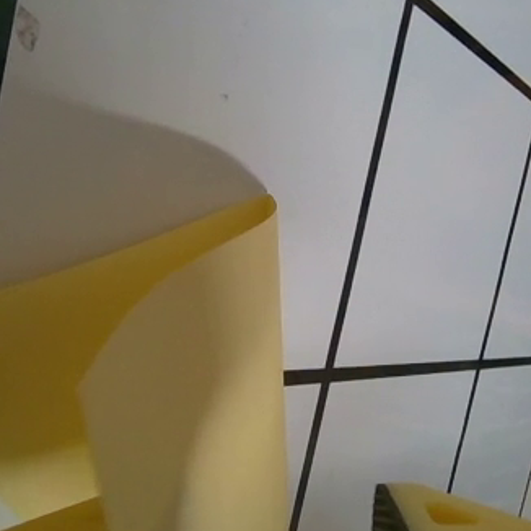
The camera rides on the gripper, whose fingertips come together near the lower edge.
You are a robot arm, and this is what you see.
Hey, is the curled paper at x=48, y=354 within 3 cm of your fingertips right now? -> No
